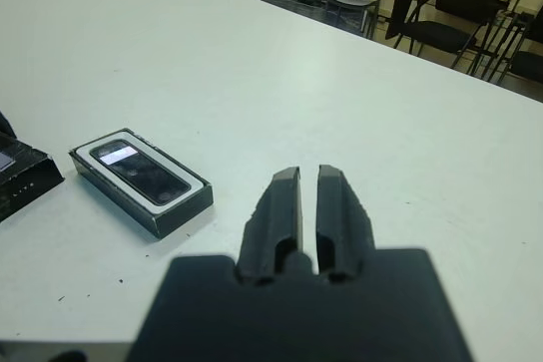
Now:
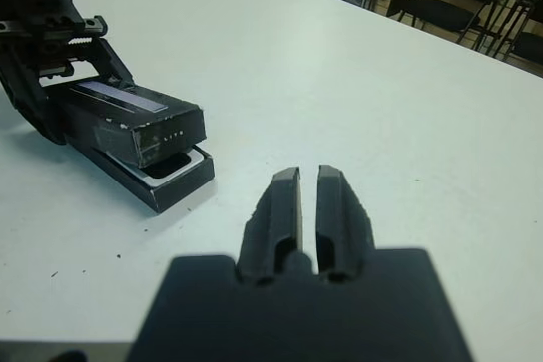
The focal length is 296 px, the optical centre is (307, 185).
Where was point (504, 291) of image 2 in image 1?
[494, 313]
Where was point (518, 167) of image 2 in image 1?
[509, 188]
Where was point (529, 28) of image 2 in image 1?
[525, 47]
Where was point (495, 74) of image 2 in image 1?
[489, 97]
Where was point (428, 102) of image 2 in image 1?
[421, 126]
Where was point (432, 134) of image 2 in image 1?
[425, 157]
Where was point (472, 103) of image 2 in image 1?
[464, 126]
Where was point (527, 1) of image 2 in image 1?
[522, 21]
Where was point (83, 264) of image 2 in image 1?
[87, 289]
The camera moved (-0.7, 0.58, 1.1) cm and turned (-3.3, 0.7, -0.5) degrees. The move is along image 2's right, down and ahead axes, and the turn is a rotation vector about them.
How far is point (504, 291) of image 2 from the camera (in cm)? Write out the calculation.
Same point in image 1: (494, 313)
Lens distortion: small
With the camera's turn undone = (494, 313) rotated by (3.3, -0.7, 0.5) degrees = (484, 294)
Parallax in x = 484 − 504 = -20 px
Pixels from centre = 484 − 307 = 177 px
Depth = (focal length × move right − pixels from centre × move ahead) / parallax = (296 × (-0.7) − 177 × 1.1) / (-20) = (-207.2 − 194.7) / (-20) = -401.9 / (-20) = 20.1 cm
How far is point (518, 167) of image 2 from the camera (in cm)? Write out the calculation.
Same point in image 1: (509, 188)
Lens distortion: small
With the camera's turn undone = (509, 188) rotated by (3.3, -0.7, 0.5) degrees = (504, 173)
Parallax in x = 504 − 518 = -14 px
Pixels from centre = 504 − 307 = 197 px
Depth = (focal length × move right − pixels from centre × move ahead) / parallax = (296 × (-0.7) − 197 × 1.1) / (-14) = (-207.2 − 216.7) / (-14) = -423.9 / (-14) = 30.3 cm
